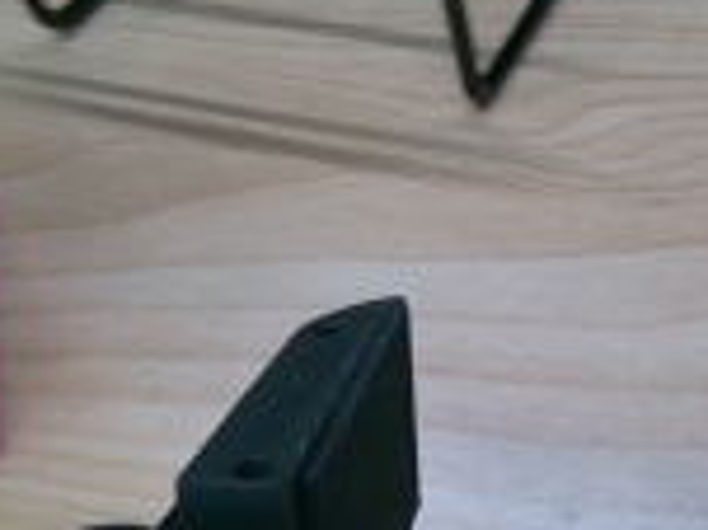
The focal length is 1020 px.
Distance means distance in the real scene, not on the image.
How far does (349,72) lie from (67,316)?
7.4cm

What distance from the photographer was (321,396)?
0.082 m

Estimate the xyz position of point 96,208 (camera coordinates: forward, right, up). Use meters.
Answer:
(0.212, -0.047, 0.010)

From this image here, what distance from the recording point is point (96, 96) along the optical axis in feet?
0.780

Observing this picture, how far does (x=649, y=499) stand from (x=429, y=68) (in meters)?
0.110

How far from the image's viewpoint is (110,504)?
165 mm

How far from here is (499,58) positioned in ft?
0.678

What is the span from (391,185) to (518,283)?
36 mm

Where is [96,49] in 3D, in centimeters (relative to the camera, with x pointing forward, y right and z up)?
(25.0, -5.4, 4.7)

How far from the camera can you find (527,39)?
8.33 inches

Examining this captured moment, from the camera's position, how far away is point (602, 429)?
0.148 meters

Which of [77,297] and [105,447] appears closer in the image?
[105,447]

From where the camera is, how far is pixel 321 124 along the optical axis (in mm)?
212

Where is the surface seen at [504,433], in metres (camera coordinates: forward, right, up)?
(0.153, 0.023, -0.026)

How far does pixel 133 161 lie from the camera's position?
219mm

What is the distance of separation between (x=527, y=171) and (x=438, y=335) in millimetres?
39

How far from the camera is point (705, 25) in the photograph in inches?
7.96

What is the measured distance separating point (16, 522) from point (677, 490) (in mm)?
100

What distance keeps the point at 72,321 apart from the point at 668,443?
0.107 meters
